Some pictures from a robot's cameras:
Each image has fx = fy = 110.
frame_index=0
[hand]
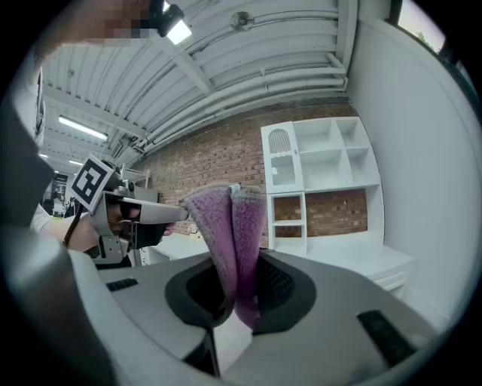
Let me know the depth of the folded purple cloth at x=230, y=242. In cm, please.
I'd say 7.7 cm.

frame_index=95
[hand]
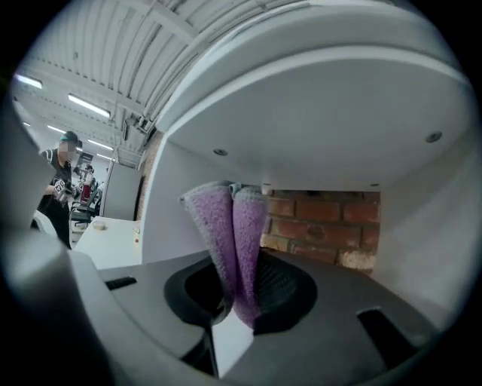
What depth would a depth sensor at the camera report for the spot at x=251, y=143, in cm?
9.3 cm, roughly.

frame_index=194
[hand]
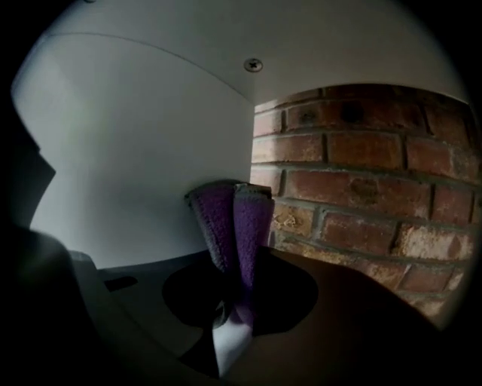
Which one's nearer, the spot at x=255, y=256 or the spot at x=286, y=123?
I'd say the spot at x=255, y=256.

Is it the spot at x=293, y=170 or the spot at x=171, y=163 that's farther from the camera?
the spot at x=293, y=170

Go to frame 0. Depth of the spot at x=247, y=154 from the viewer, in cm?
Roughly 139.4 cm from the viewpoint.

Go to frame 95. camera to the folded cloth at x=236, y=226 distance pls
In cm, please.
Its depth is about 7.9 cm.

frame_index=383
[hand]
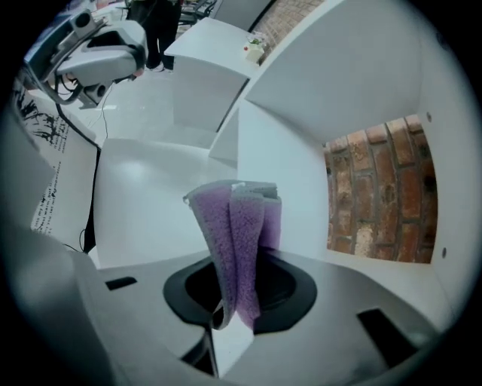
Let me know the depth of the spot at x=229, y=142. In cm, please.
27.1 cm from the camera.

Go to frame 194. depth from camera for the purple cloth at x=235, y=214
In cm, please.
Looks like 8.6 cm.

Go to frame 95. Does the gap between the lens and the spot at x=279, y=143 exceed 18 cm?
No

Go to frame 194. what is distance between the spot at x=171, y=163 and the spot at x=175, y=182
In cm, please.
That's roughly 2.4 cm.

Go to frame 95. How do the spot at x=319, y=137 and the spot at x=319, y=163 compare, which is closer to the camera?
The spot at x=319, y=137 is nearer the lens.

